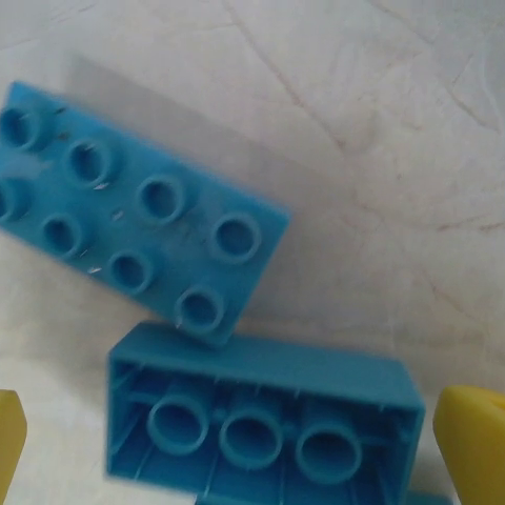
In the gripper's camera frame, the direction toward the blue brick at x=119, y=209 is up.
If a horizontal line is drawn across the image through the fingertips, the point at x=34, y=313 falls above it.
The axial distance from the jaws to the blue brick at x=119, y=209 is 1.2 cm.
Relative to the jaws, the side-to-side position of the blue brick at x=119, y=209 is 2.2 cm to the left.
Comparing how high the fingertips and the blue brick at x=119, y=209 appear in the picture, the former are lower.
